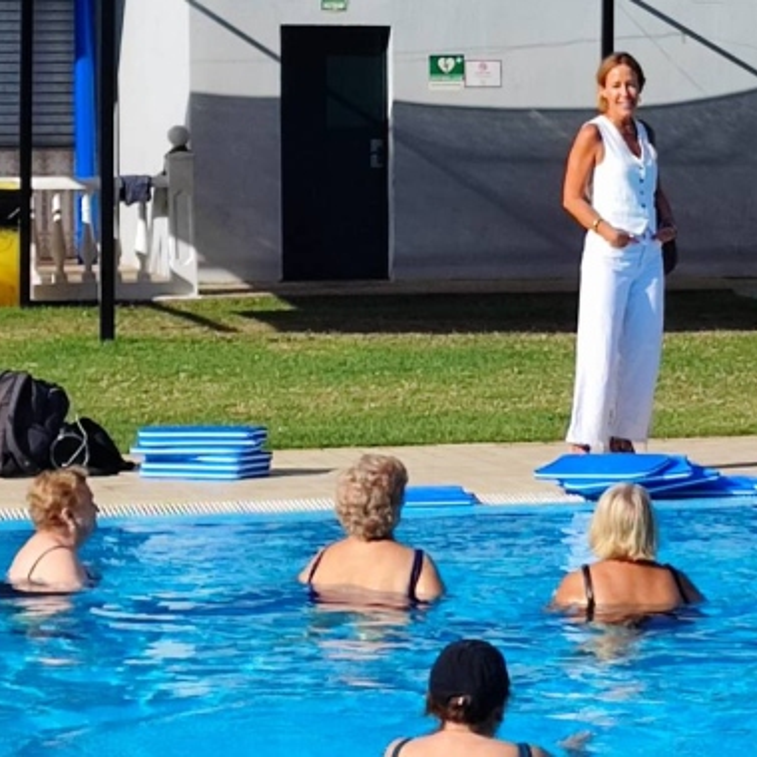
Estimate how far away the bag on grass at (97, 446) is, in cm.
1082.8
